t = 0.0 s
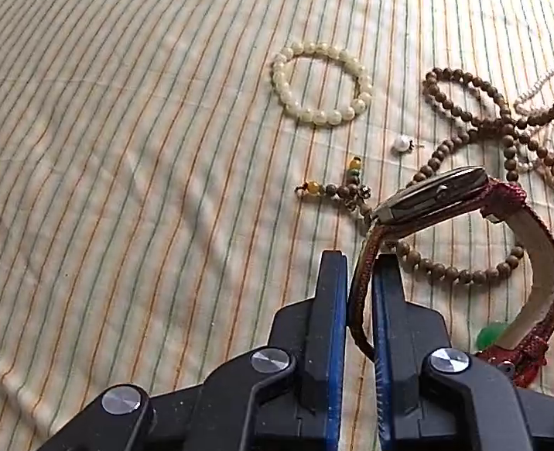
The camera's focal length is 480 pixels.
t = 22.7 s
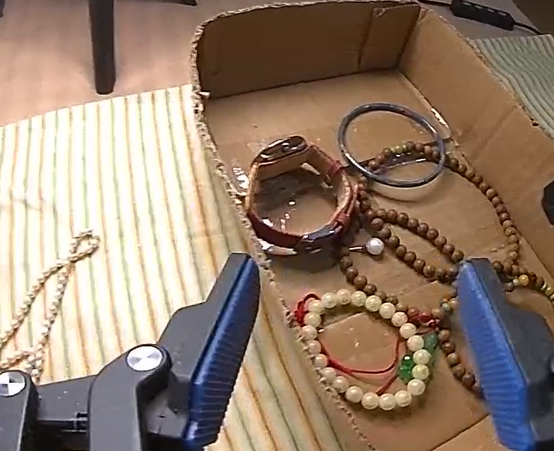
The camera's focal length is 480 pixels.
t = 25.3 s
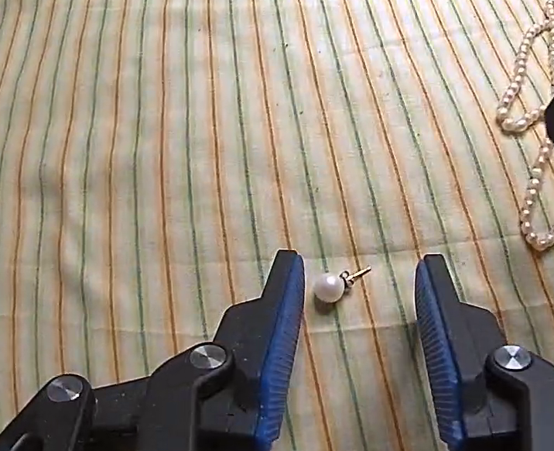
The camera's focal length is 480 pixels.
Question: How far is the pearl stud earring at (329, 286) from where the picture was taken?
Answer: 13 centimetres

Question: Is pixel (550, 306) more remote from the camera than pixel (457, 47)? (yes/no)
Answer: no

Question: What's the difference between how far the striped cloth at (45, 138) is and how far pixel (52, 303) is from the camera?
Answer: 2 centimetres

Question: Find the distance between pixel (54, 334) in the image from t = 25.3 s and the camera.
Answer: 13 centimetres

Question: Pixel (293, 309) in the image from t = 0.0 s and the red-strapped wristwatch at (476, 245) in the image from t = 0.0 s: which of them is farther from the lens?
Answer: the red-strapped wristwatch at (476, 245) in the image from t = 0.0 s

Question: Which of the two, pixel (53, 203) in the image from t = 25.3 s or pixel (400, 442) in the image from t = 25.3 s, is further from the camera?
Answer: pixel (53, 203) in the image from t = 25.3 s

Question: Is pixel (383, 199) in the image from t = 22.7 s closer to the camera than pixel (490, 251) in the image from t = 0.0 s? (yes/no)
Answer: no

